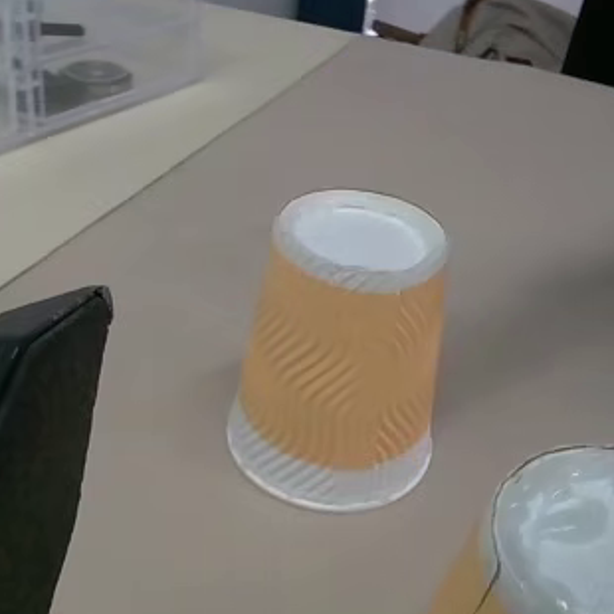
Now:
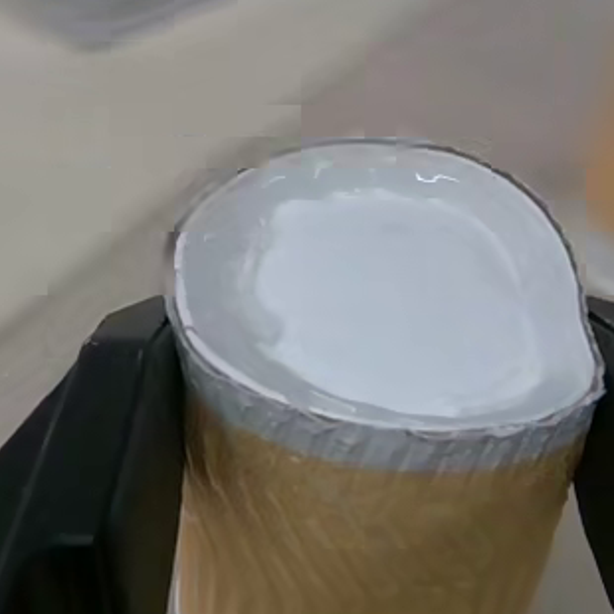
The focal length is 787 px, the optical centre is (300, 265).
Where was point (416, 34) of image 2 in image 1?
[123, 223]
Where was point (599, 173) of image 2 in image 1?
[251, 380]
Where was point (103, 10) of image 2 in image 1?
out of view
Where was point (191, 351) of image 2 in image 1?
moved
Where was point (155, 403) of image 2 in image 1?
on the gripper
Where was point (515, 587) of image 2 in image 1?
on the gripper
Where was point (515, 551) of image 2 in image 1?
on the gripper
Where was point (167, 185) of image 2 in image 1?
out of view
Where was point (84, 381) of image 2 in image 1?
on the gripper
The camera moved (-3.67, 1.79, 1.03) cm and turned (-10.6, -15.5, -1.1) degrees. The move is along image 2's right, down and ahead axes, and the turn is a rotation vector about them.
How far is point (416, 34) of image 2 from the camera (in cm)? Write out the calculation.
Same point in image 1: (123, 223)
Lens distortion: small
Corrected for the turn = (123, 223) rotated by (10.6, 15.5, 1.1) degrees = (340, 74)
Shift in x = 340 - 416 = -76 px
Pixels from centre = 340 - 300 = 40 px
Depth = (focal length * move right - pixels from centre * move ahead) / shift = (787 * (-3.67) - 40 * 1.03) / (-76) = (-2888.29 - 41.2) / (-76) = -2929.49 / (-76) = 38.5 cm
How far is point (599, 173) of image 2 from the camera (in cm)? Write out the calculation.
Same point in image 1: (251, 380)
Lens distortion: small
Corrected for the turn = (251, 380) rotated by (10.6, 15.5, 1.1) degrees = (466, 235)
Shift in x = 466 - 599 = -133 px
Pixels from centre = 466 - 300 = 166 px
Depth = (focal length * move right - pixels from centre * move ahead) / shift = (787 * (-3.67) - 166 * 1.03) / (-133) = (-2888.29 - 170.98) / (-133) = -3059.27 / (-133) = 23.0 cm
